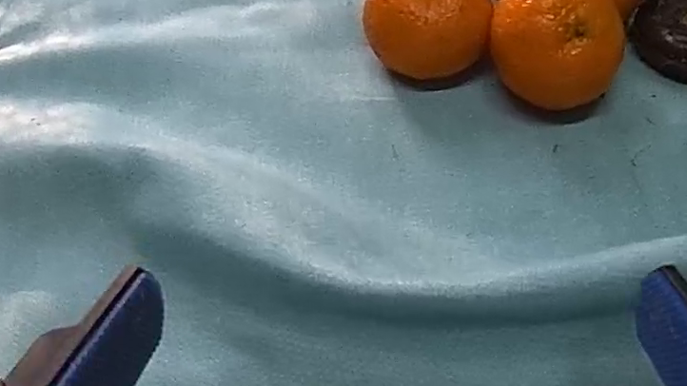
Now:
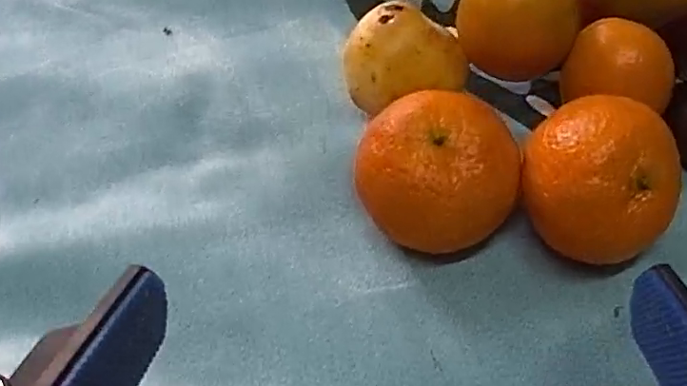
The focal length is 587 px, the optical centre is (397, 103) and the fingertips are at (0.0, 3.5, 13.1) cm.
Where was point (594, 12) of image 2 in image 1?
out of view
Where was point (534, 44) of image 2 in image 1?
out of view
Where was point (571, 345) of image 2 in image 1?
[508, 163]
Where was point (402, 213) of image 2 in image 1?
[391, 36]
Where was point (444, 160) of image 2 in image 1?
out of view
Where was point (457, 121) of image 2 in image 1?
out of view
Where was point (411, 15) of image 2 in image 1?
out of view
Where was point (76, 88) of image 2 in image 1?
out of view
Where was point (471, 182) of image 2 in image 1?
[445, 15]
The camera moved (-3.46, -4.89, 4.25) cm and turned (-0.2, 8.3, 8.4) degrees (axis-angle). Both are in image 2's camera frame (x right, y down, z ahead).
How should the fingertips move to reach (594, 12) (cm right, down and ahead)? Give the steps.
In image 1: out of view, so can't triangulate
Estimated depth ≈ 19.4 cm
Right of the camera ≈ 6.8 cm
Down from the camera ≈ -3.1 cm
Offset = (right, down, depth) - fingertips = (6.8, -3.1, 19.4) - (0.0, 3.5, 13.1) = (6.8, -6.6, 6.3) cm
If I closed now, would that point be between the fingertips? no
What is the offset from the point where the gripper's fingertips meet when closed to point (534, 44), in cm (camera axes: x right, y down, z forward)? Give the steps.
In image 1: out of view, so can't triangulate
Estimated depth ≈ 17.1 cm
Right of the camera = (x - centre x) × depth / focal length = (534 - 397) × 17.1 / 587 = 4.0 cm
Down from the camera = (y - centre y) × depth / focal length = (44 - 103) × 17.1 / 587 = -1.7 cm
Offset = (right, down, depth) - fingertips = (4.0, -1.7, 17.1) - (0.0, 3.5, 13.1) = (4.0, -5.2, 4.0) cm
If I closed now, would that point be between the fingertips? no
